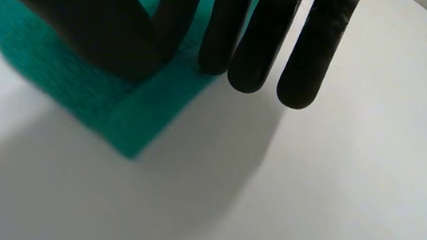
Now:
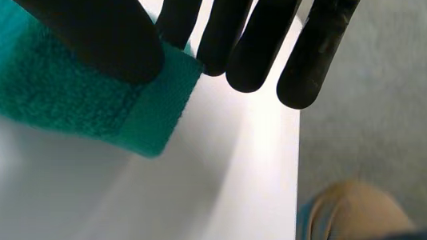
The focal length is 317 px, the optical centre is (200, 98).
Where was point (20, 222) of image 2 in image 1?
out of view
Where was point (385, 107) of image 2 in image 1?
out of view
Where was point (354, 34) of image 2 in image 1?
out of view
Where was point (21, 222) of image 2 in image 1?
out of view
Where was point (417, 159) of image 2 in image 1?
out of view
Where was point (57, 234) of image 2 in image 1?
out of view
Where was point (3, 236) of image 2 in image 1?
out of view
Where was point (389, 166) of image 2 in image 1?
out of view
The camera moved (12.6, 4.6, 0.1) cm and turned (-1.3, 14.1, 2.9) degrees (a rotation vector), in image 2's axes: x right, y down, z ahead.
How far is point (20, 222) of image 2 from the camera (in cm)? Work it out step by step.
Match in image 1: out of view, so can't triangulate
Depth ≈ 13.6 cm
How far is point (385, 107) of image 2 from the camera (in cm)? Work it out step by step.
Match in image 1: out of view, so can't triangulate
Depth ≈ 69.9 cm
